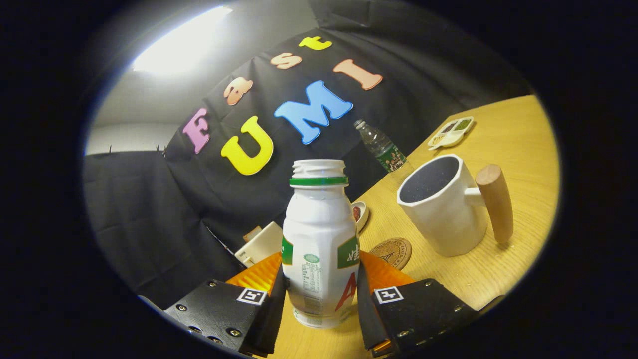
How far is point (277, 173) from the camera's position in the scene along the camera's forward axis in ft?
2.696

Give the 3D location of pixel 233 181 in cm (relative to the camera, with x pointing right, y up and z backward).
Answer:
(-50.9, 2.9, -82.9)

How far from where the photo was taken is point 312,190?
9.4 cm

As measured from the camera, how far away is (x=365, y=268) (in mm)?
102

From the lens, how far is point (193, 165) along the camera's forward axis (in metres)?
0.822

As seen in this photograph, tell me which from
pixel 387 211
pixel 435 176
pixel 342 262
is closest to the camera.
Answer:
pixel 342 262

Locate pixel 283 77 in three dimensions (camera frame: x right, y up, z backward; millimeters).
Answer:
(-236, 745, -749)

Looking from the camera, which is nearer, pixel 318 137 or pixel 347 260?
pixel 347 260

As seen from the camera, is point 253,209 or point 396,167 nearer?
point 396,167

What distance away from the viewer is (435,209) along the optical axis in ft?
0.305

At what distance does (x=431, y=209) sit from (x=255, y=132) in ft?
3.021

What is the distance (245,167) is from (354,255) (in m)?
0.880

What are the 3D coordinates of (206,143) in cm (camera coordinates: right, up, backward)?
(-76.8, 32.0, -84.3)

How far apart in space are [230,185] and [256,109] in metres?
0.522

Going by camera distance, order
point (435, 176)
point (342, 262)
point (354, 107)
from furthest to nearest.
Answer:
point (354, 107)
point (435, 176)
point (342, 262)

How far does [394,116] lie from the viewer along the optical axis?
2.299 feet

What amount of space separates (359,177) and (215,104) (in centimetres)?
111.2

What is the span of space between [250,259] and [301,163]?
0.404 meters

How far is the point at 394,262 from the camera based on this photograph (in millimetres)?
160

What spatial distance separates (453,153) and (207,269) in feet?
3.619

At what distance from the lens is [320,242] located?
0.088m

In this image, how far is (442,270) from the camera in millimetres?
95
